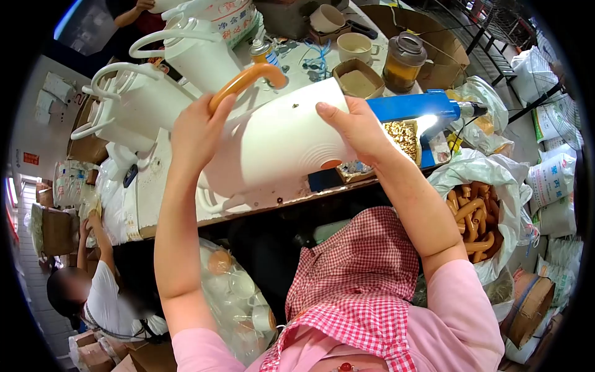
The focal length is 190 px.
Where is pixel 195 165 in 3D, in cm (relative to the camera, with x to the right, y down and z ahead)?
(-13.2, -3.6, 22.1)

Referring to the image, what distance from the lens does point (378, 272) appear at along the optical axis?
0.47 meters

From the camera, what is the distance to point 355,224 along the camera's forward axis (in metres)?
0.56

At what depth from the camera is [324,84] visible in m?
0.27

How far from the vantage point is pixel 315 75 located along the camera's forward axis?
1.698ft

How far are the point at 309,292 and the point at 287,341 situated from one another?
0.827 feet

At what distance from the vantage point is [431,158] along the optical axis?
0.42 m

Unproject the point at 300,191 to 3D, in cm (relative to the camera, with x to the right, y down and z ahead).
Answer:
(0.6, -0.5, 49.2)

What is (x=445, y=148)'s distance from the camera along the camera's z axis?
426mm

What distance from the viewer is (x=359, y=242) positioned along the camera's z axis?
527 millimetres

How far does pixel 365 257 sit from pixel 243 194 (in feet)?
1.23

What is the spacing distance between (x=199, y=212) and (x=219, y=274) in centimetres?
24.8

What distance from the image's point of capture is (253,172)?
0.32m

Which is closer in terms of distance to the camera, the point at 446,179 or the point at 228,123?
the point at 228,123

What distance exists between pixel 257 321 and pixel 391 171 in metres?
0.63

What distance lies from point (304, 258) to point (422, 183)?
16.25 inches

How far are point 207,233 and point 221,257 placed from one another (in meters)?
0.61

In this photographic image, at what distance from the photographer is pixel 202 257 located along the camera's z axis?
0.66 meters

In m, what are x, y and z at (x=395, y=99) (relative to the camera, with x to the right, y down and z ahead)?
(0.185, -0.178, 0.293)
